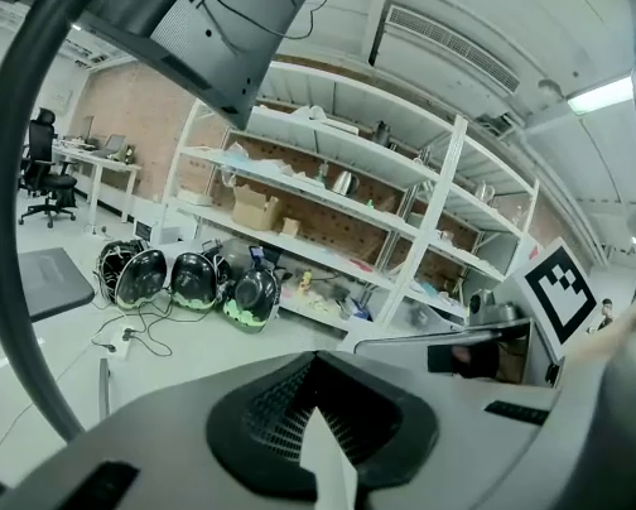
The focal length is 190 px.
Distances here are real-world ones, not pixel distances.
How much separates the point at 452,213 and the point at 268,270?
6.378 ft

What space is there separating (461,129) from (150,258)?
7.277 feet

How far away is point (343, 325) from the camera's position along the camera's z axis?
141.7cm

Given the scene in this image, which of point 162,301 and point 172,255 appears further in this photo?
point 172,255

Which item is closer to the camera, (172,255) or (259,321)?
(259,321)

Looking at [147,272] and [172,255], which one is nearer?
[147,272]

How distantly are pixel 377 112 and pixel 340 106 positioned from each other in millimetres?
355

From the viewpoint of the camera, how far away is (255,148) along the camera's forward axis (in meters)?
1.816

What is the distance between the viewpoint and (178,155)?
122.8 cm

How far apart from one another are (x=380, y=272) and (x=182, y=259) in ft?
4.895

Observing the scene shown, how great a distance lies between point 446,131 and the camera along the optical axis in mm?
1180

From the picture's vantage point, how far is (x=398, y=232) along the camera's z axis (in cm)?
184.2

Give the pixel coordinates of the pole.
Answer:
(5, 195)

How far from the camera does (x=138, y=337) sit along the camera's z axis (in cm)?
70.4

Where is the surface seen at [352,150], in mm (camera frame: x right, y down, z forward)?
(267, -795, 1357)

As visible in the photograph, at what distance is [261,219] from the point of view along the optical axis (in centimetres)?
126.6

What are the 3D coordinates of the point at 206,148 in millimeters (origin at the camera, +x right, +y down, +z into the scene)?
(-926, -905, 1352)

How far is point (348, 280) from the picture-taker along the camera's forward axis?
2008 millimetres
